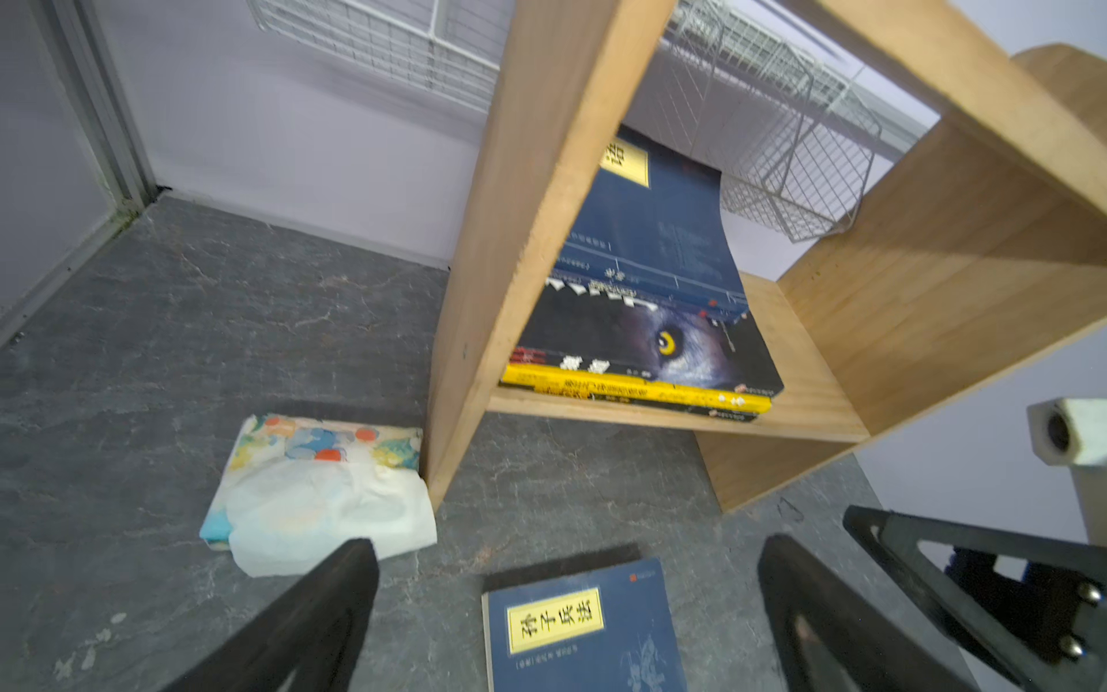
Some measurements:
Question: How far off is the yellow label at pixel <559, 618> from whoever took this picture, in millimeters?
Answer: 355mm

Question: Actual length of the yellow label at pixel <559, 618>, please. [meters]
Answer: 0.089m

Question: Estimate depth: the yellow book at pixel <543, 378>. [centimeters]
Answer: 22.7cm

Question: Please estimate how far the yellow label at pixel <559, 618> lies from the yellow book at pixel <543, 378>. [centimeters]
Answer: 25.2cm

